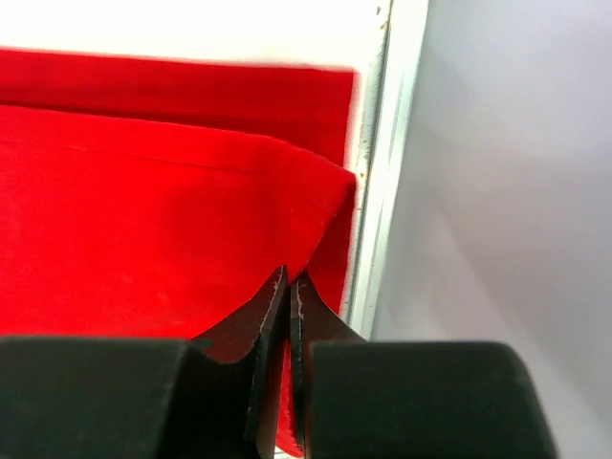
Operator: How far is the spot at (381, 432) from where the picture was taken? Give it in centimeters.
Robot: About 2.9 cm.
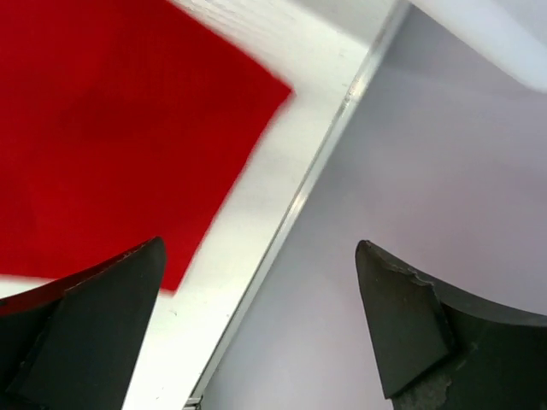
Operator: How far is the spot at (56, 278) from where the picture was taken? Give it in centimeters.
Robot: About 22.2 cm.
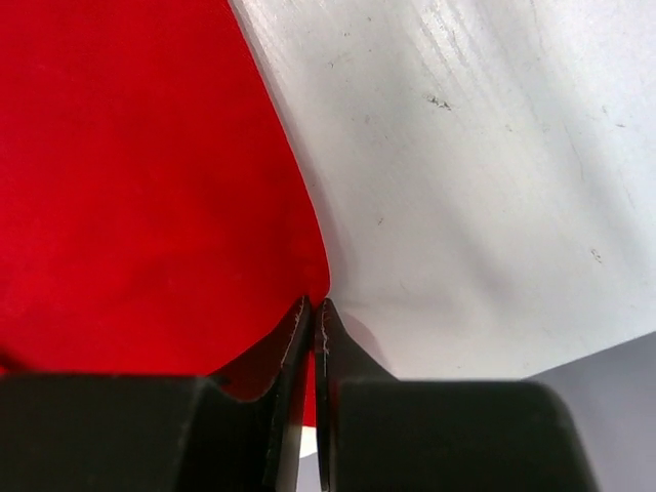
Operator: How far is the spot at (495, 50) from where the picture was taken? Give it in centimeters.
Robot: About 9.8 cm.
